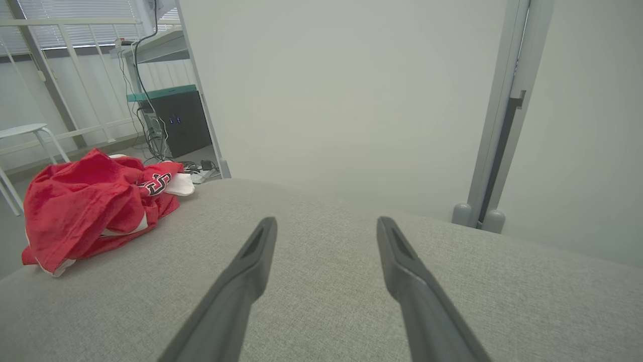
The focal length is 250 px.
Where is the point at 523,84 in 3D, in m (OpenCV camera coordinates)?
(0.388, -0.221, 0.460)

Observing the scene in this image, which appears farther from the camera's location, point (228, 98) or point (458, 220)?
point (228, 98)

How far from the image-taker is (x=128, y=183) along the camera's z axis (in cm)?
34.7

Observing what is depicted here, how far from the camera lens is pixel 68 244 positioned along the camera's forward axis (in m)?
0.304

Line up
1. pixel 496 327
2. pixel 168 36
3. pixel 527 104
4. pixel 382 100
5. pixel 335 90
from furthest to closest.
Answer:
pixel 168 36 > pixel 335 90 > pixel 382 100 > pixel 527 104 > pixel 496 327

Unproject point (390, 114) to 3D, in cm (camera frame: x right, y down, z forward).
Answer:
(17.6, -21.7, 62.9)

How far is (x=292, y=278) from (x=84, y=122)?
3.143 meters

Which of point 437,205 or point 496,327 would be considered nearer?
point 496,327

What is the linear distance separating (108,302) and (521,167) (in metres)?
0.728

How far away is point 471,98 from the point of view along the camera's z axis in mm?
519

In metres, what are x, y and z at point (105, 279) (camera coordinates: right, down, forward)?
(-0.263, 0.097, 0.295)

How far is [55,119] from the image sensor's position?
2.138 metres

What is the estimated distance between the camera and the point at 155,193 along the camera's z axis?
0.407 meters

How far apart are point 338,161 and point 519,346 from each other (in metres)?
0.651

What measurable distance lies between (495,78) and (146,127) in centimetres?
235.2

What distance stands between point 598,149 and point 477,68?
26.7 centimetres

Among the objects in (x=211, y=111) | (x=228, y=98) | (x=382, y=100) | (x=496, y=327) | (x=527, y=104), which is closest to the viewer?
(x=496, y=327)

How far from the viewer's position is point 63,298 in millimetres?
277

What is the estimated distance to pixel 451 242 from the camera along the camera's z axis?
306mm

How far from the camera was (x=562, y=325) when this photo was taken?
7.70 inches

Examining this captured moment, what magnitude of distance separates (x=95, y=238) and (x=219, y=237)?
16.0 centimetres

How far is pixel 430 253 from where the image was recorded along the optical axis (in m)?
0.287

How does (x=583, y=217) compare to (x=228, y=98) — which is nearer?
(x=583, y=217)
